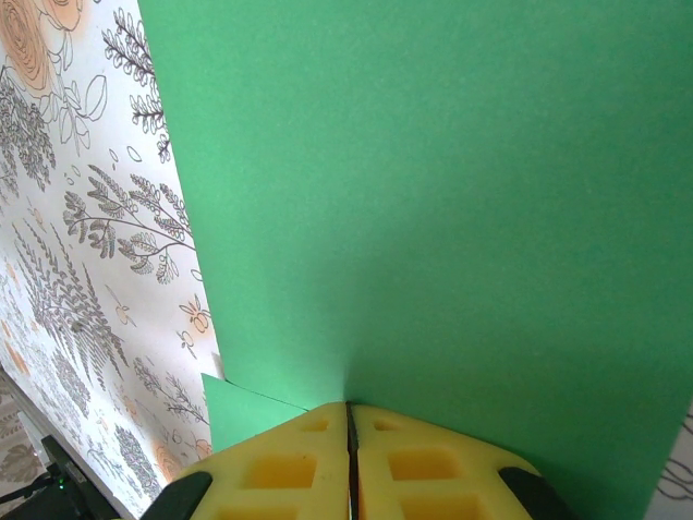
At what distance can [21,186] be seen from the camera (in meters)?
0.198

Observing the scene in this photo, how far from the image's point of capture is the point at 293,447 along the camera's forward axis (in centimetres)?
7.0

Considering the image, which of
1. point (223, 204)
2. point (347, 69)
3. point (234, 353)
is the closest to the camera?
point (347, 69)

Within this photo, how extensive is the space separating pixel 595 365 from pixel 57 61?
0.156 meters

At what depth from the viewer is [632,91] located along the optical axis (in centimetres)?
4.1

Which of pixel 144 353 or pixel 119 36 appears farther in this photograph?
pixel 144 353

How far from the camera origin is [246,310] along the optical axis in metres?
0.102

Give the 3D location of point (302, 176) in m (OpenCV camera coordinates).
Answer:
(-0.008, -0.015, 0.074)

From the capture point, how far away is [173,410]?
0.559 ft

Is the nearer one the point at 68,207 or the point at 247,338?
the point at 247,338

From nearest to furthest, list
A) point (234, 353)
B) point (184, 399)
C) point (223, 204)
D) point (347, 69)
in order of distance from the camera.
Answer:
point (347, 69) → point (223, 204) → point (234, 353) → point (184, 399)

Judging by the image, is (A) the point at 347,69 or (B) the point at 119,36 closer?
(A) the point at 347,69

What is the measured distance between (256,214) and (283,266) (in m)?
0.012

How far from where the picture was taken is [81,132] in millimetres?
132

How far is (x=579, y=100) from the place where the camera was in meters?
0.044

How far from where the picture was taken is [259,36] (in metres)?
0.069

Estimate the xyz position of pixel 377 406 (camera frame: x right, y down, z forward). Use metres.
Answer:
(0.006, 0.029, 0.085)

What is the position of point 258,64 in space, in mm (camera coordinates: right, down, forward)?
(-15, -33, 71)

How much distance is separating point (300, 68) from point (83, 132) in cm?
10.0

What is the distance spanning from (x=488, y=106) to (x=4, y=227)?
0.298 meters

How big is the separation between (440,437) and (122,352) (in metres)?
0.164

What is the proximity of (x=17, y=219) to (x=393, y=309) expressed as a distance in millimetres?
240

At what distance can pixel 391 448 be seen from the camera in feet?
0.227
